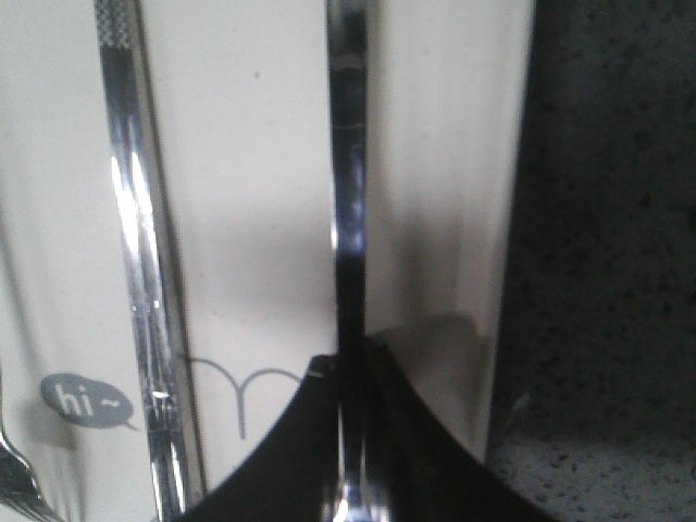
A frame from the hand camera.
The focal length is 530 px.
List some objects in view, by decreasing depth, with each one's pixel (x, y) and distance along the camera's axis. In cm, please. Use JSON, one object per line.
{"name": "silver metal chopstick", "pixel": [136, 172], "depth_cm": 13.0}
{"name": "white plastic cutlery case", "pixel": [239, 88], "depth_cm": 11.6}
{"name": "silver metal chopstick", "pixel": [346, 19], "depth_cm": 10.0}

